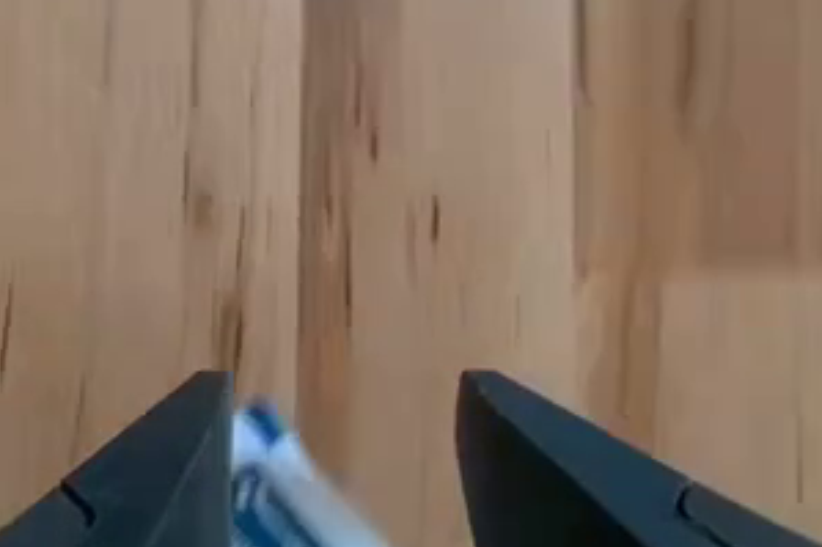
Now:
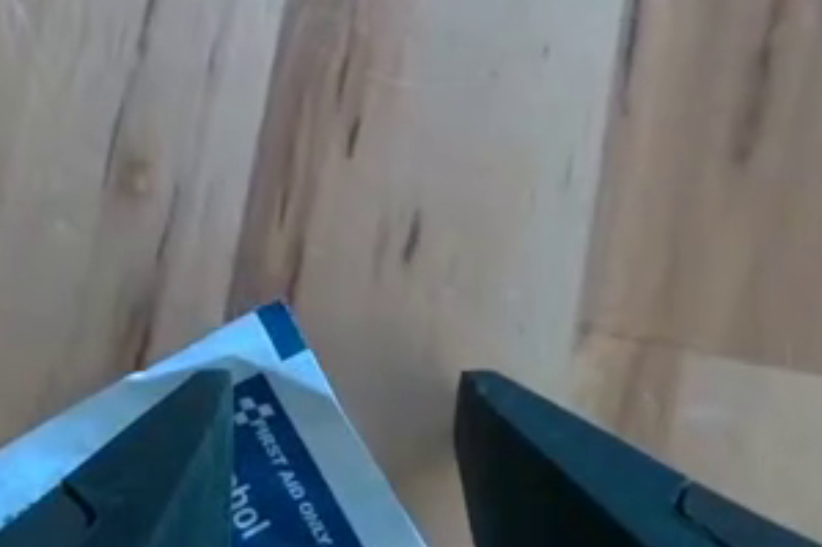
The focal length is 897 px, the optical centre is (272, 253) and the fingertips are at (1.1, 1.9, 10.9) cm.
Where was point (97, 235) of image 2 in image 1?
[185, 261]
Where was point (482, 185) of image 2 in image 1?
[483, 169]
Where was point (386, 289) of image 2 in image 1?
[420, 266]
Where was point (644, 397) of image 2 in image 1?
[638, 320]
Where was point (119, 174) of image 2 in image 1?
[194, 209]
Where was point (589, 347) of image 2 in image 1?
[588, 286]
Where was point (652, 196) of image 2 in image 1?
[618, 153]
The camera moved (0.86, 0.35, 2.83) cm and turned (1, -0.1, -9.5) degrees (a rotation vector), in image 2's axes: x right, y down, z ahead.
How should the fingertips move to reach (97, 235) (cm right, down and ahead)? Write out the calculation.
Same point in image 1: (185, 261)
Lens distortion: small
Corrected for the turn = (185, 261) rotated by (-1, 0.1, 9.5) degrees = (185, 262)
Disparity in x = 185 − 97 = 88 px
Pixels from centre = 185 − 272 = -87 px
Depth = (focal length × move right − pixels from centre × move ahead) ÷ disparity = (897 × 0.86 − (-87) × 2.83) ÷ 88 = (771.42 − (-246.21)) ÷ 88 = 1017.63 ÷ 88 = 11.6 cm
Right of the camera = (x − centre x) × depth ÷ focal length = (97 − 272) × 11.6 ÷ 897 = -2.3 cm
Down from the camera = (y − centre y) × depth ÷ focal length = (235 − 253) × 11.6 ÷ 897 = -0.2 cm
Offset = (right, down, depth) − fingertips = (-2.3, -0.2, 11.6) − (1.1, 1.9, 10.9) = (-3.4, -2.1, 0.7) cm
Would closing now pinch that exact spot? maybe
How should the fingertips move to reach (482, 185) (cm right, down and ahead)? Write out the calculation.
Same point in image 1: (483, 169)
Lens distortion: small
Corrected for the turn = (483, 169) rotated by (-1, 0.1, 9.5) degrees = (494, 221)
Disparity in y = 221 − 185 = 36 px
Pixels from centre = 221 − 253 = -32 px
Depth = (focal length × move down − pixels from centre × move ahead) ÷ disparity = (897 × 0.35 − (-32) × 2.83) ÷ 36 = (313.95 − (-90.56)) ÷ 36 = 404.51 ÷ 36 = 11.2 cm
Right of the camera = (x − centre x) × depth ÷ focal length = (482 − 272) × 11.2 ÷ 897 = 2.6 cm
Down from the camera = (y − centre y) × depth ÷ focal length = (185 − 253) × 11.2 ÷ 897 = -0.8 cm
Offset = (right, down, depth) − fingertips = (2.6, -0.8, 11.2) − (1.1, 1.9, 10.9) = (1.5, -2.7, 0.3) cm
Would closing now pinch that exact spot? no
